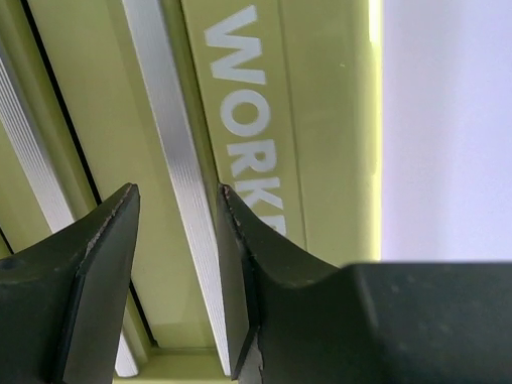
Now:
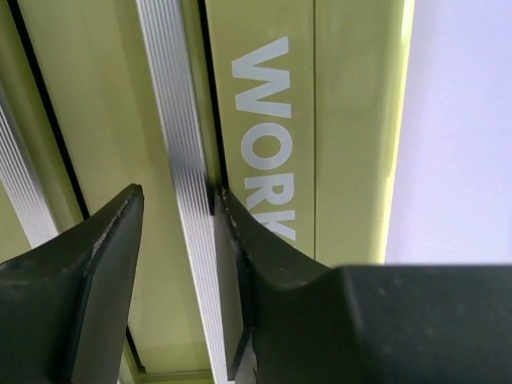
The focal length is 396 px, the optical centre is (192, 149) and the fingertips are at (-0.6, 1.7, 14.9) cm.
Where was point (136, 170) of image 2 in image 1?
[133, 147]
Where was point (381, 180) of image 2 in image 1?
[362, 147]
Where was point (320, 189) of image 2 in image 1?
[301, 157]
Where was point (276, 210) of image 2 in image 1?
[261, 177]
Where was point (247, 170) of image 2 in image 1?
[229, 137]
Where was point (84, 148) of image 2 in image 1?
[87, 122]
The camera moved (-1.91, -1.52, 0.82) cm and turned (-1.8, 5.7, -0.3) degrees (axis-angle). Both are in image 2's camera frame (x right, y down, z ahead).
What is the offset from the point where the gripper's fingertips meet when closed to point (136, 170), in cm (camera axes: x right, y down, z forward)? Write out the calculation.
Match in image 1: (133, 147)
Lens distortion: small
With the camera's turn undone = (133, 147) rotated by (1.8, -5.7, 0.3) degrees = (92, 134)
Shift in x = 92 - 136 = -44 px
Pixels from centre = 92 - 192 = -100 px
Depth = (focal length * move right - pixels from centre * move ahead) / shift = (396 * (-1.91) - (-100) * 0.82) / (-44) = (-756.36 - (-82)) / (-44) = -674.36 / (-44) = 15.3 cm
Right of the camera = (x - centre x) * depth / focal length = (136 - 192) * 15.3 / 396 = -2.2 cm
Down from the camera = (y - centre y) * depth / focal length = (170 - 149) * 15.3 / 396 = 0.8 cm
Offset = (right, down, depth) - fingertips = (-2.2, 0.8, 15.3) - (-0.6, 1.7, 14.9) = (-1.6, -0.9, 0.4) cm
Between the fingers? maybe
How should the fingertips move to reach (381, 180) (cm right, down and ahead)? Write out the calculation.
Match in image 1: (362, 147)
Lens distortion: small
With the camera's turn undone = (362, 147) rotated by (1.8, -5.7, 0.3) degrees = (317, 136)
Shift in x = 317 - 381 = -64 px
Pixels from centre = 317 - 192 = 125 px
Depth = (focal length * move right - pixels from centre * move ahead) / shift = (396 * (-1.91) - 125 * 0.82) / (-64) = (-756.36 - 102.5) / (-64) = -858.86 / (-64) = 13.4 cm
Right of the camera = (x - centre x) * depth / focal length = (381 - 192) * 13.4 / 396 = 6.4 cm
Down from the camera = (y - centre y) * depth / focal length = (180 - 149) * 13.4 / 396 = 1.0 cm
Offset = (right, down, depth) - fingertips = (6.4, 1.0, 13.4) - (-0.6, 1.7, 14.9) = (7.0, -0.7, -1.5) cm
Between the fingers? no
